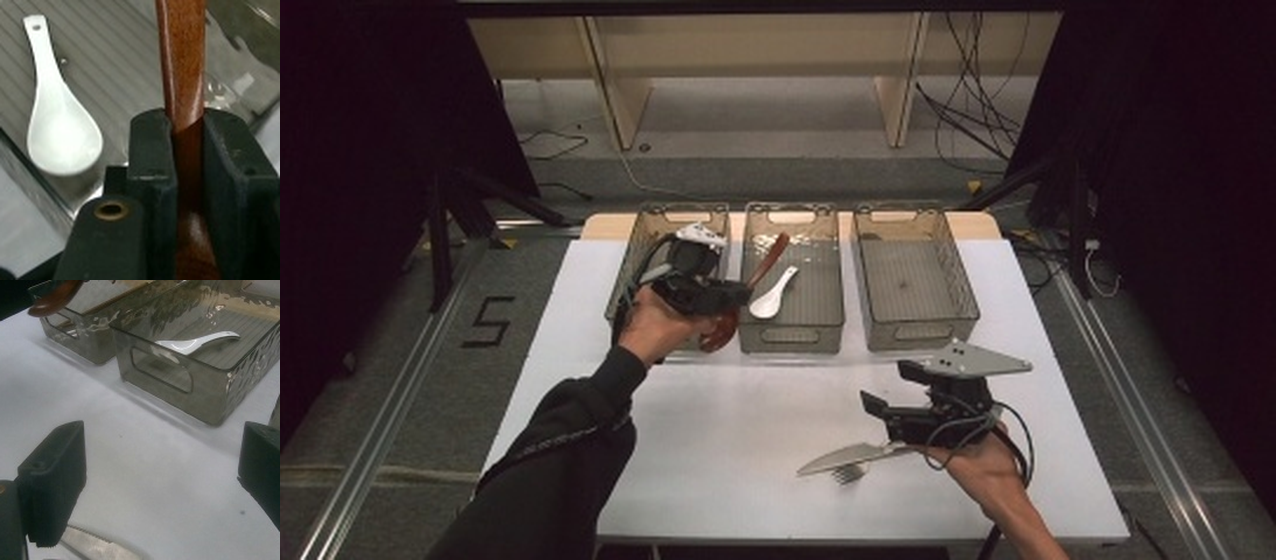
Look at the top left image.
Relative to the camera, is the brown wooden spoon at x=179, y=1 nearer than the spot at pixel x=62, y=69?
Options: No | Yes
Yes
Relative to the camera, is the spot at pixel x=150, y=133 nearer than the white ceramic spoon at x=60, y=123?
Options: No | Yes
Yes
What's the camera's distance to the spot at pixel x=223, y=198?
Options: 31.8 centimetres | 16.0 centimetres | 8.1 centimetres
8.1 centimetres
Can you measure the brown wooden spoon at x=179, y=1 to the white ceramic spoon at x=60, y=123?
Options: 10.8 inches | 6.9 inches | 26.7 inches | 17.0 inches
6.9 inches
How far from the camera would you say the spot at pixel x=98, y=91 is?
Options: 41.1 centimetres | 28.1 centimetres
28.1 centimetres
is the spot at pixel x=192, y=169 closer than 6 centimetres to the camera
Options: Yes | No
No
